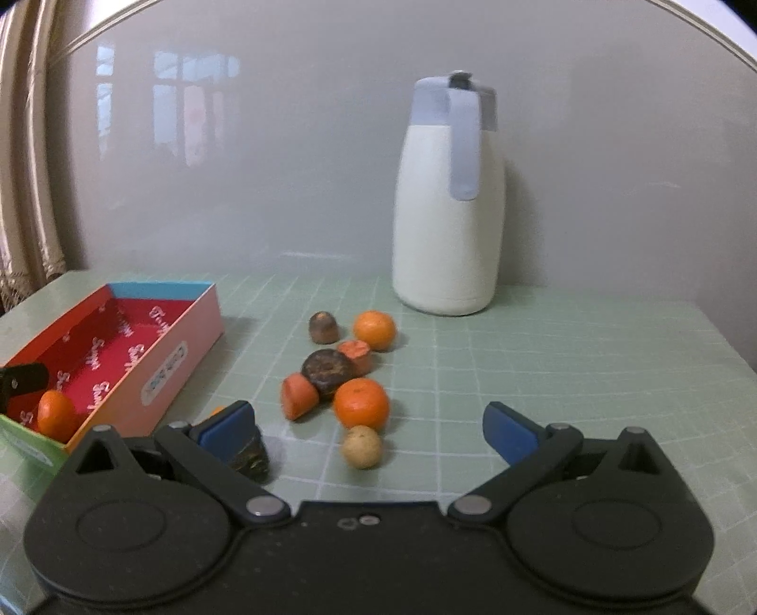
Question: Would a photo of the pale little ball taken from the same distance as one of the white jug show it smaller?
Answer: yes

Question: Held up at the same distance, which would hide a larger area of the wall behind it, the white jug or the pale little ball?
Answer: the white jug

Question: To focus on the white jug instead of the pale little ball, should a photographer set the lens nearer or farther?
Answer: farther

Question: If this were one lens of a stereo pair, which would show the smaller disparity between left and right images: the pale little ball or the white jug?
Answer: the white jug

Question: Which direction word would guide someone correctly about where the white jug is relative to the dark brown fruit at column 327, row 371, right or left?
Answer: right

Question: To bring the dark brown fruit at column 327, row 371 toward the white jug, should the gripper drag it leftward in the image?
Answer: no

